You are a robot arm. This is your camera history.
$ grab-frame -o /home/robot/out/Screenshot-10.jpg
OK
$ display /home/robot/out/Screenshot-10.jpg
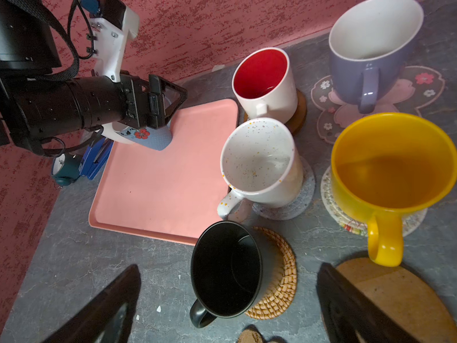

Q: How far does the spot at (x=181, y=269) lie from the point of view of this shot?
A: 0.328 m
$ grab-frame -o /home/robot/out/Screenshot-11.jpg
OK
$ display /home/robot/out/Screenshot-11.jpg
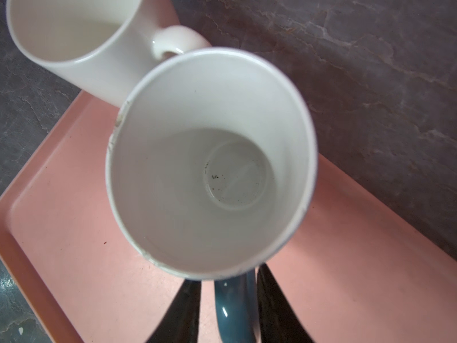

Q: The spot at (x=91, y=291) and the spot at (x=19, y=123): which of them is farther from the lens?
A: The spot at (x=19, y=123)
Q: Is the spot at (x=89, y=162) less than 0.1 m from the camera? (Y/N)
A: N
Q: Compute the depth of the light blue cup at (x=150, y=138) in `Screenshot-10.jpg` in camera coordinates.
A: 0.394 m
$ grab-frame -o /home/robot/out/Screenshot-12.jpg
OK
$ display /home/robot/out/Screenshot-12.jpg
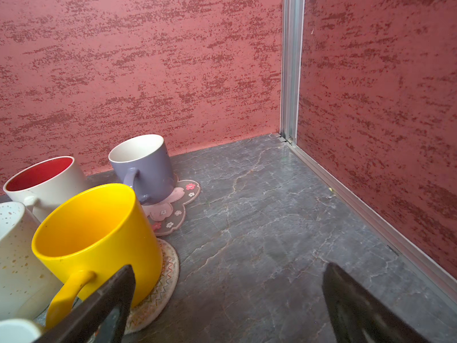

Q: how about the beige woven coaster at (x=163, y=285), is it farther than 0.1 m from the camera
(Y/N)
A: Y
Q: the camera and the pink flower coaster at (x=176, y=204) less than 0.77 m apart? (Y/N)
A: Y
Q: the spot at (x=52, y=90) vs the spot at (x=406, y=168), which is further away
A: The spot at (x=52, y=90)
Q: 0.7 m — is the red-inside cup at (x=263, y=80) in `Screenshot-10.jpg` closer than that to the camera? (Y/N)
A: Y
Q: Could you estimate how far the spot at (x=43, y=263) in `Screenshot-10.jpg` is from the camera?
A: 0.517 m
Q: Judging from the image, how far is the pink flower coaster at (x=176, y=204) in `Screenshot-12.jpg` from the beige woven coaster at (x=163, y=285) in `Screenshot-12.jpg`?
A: 0.126 m
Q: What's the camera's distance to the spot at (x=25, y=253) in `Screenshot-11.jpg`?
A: 0.203 m
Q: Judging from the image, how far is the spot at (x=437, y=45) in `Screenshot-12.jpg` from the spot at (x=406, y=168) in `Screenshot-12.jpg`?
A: 0.134 m
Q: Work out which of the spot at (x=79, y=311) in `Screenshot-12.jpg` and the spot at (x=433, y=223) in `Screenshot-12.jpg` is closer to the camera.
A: The spot at (x=79, y=311) in `Screenshot-12.jpg`
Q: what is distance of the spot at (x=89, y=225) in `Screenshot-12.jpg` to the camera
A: 0.201 m
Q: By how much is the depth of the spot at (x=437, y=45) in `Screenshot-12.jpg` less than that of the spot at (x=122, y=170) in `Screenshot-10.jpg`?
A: 0.294 m
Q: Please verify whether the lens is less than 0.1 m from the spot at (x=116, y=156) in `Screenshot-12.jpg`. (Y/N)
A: N
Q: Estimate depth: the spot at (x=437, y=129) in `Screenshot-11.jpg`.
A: 0.155 m
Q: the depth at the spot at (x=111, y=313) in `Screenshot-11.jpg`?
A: 0.182 m
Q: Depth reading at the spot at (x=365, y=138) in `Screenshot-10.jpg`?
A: 0.197 m
